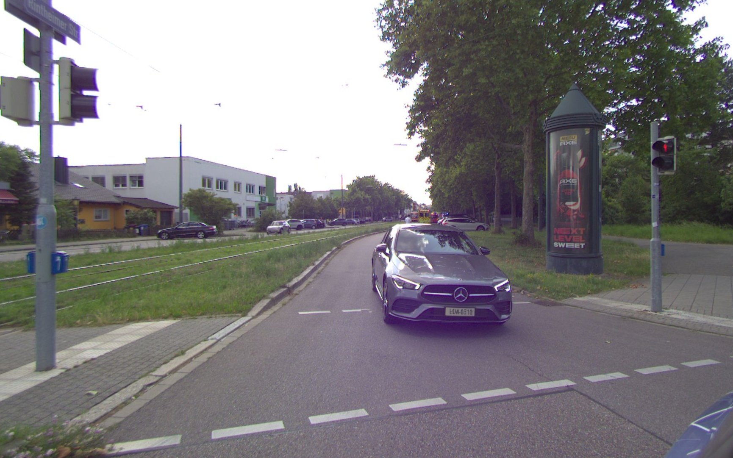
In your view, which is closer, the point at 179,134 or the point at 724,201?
the point at 724,201

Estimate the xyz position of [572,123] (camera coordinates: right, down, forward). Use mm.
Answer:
(5766, -2853, 11710)

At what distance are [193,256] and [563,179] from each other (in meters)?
13.6

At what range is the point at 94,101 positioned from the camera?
4043mm

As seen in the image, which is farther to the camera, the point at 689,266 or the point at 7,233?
the point at 7,233

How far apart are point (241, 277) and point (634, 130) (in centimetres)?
1563

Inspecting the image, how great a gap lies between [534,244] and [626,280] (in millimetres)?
8307

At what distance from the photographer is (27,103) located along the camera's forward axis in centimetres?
410

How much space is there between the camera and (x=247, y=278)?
9985 mm

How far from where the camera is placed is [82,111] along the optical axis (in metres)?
4.04

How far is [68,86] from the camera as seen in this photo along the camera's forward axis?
13.2 ft

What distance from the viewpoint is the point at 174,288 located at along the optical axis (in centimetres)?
879

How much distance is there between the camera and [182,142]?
43.7m

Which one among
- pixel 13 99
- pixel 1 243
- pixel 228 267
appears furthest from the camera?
pixel 1 243

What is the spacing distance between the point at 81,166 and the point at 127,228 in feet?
80.4

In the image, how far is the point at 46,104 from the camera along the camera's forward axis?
4.11 metres

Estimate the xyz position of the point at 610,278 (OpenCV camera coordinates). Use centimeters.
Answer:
(600, 117, 1037)

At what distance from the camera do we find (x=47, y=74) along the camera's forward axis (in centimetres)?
409

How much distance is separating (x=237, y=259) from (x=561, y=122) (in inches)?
441

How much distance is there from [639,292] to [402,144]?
103 ft

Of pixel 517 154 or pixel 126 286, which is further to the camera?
pixel 517 154

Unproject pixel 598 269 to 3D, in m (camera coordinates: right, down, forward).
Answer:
(6.45, 1.07, 11.75)

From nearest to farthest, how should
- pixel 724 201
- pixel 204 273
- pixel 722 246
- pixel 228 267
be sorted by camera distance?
pixel 204 273 → pixel 228 267 → pixel 722 246 → pixel 724 201
